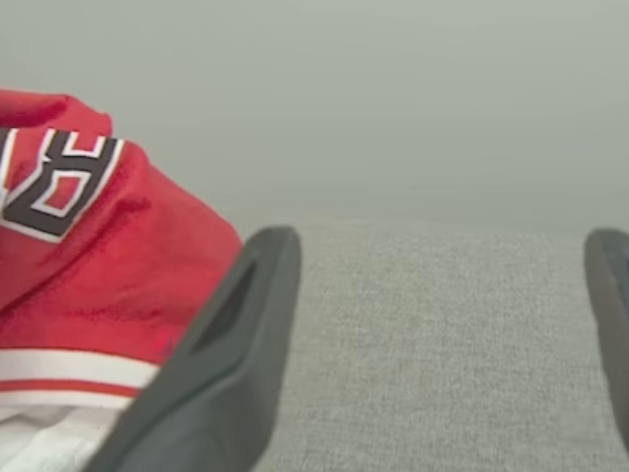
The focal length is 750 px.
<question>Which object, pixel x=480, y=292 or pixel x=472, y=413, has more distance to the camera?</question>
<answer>Pixel x=480, y=292</answer>
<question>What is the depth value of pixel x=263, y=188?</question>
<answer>747 mm</answer>
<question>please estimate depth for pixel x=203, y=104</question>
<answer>721 mm</answer>
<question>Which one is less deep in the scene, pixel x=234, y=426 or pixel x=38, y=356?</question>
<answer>Pixel x=234, y=426</answer>
